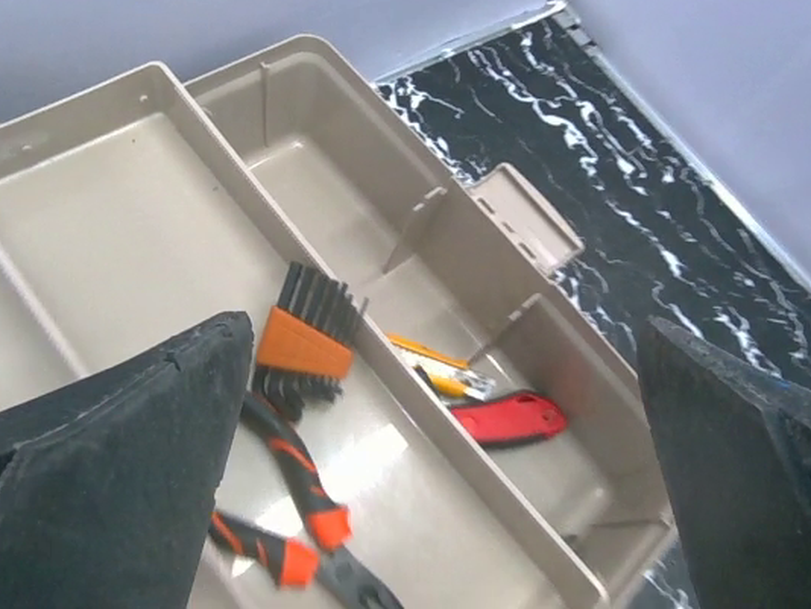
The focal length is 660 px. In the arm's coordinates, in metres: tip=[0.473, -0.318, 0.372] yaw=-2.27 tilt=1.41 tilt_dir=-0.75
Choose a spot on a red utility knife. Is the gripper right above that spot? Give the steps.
Red utility knife: pixel (511, 416)
Spot straight below the gripper: (327, 490)
Error right in the picture ≈ 0.142 m
Error up in the picture ≈ 0.079 m
Picture right, in the arm's axes = (cos(yaw), sin(yaw)) = (cos(-2.27), sin(-2.27)) = (-0.644, -0.765)
Picture up, in the arm's axes = (-sin(yaw), cos(yaw)) = (0.765, -0.644)
Move = error right × picture right + error up × picture up = 0.142 × (-0.644, -0.765) + 0.079 × (0.765, -0.644) = (-0.031, -0.160) m
Goal = tip + move = (0.473, -0.318) + (-0.031, -0.160) = (0.442, -0.478) m
Length of the move = √((-0.031)² + (-0.160)²) = 0.163 m
Lined up (within 0.02 m)? 0.163 ≥ 0.02, so no
